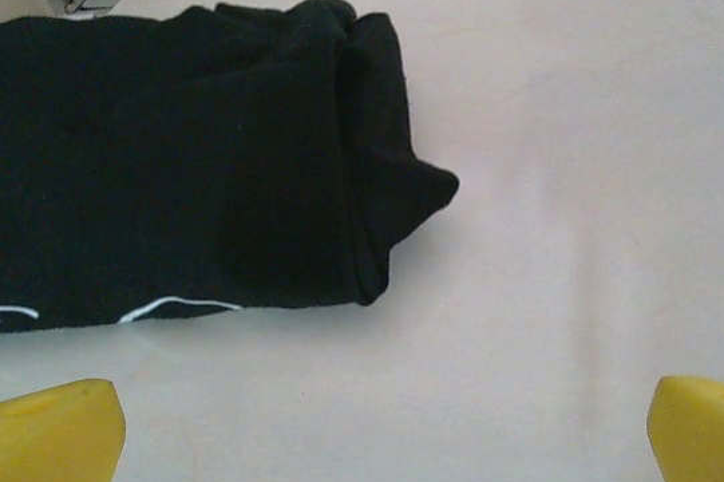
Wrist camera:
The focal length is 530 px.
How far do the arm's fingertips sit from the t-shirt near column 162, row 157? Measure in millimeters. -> 116 mm
